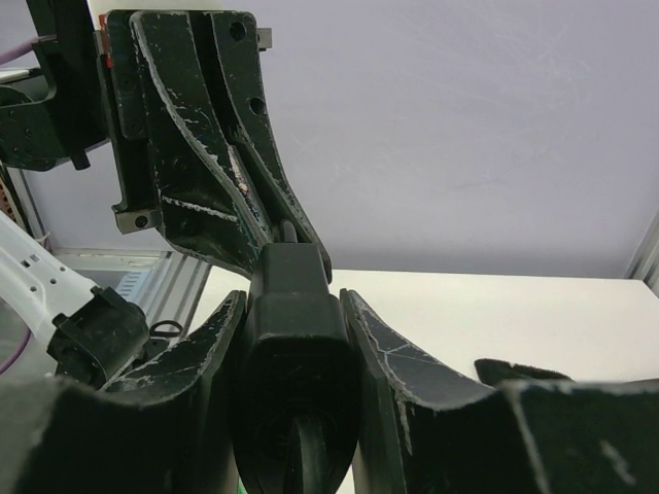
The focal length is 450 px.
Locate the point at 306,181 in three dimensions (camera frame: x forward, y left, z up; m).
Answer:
(0.689, 0.037, 0.101)

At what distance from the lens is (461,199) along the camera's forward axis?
705mm

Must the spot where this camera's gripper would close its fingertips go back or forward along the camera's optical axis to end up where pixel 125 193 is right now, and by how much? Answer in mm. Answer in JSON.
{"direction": "forward", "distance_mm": 52}

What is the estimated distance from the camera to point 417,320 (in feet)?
2.10

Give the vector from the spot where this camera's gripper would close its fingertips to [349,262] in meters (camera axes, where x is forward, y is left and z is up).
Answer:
(0.626, -0.045, -0.010)

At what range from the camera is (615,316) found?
664mm

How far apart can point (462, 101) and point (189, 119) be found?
0.53 meters

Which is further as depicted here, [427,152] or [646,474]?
[427,152]

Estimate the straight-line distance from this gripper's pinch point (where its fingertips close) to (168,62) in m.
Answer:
0.10

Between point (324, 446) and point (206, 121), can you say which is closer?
point (324, 446)

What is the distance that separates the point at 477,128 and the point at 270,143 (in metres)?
0.53

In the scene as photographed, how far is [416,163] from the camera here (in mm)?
671

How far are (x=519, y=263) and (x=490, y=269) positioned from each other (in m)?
0.05

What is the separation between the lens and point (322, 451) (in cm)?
9.1

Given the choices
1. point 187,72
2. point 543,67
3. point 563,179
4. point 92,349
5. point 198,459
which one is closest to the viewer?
point 198,459

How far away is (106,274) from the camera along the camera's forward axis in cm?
70.3

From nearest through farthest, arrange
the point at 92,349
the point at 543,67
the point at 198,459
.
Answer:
the point at 198,459, the point at 92,349, the point at 543,67

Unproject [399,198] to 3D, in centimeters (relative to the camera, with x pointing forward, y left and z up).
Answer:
(70.5, -10.7, 7.6)

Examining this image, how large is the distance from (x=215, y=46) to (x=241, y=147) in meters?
0.04

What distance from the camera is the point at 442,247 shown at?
0.76 m

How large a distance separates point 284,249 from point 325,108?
0.53 m

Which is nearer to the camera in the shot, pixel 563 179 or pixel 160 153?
pixel 160 153

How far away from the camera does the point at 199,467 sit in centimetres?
7.3

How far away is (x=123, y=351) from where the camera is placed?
16.74 inches

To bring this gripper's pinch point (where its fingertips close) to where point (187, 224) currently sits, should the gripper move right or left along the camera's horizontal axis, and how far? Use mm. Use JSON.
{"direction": "left", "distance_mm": 54}

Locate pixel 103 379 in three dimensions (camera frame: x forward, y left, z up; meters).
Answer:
(0.409, 0.215, -0.126)

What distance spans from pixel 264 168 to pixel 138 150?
0.06m
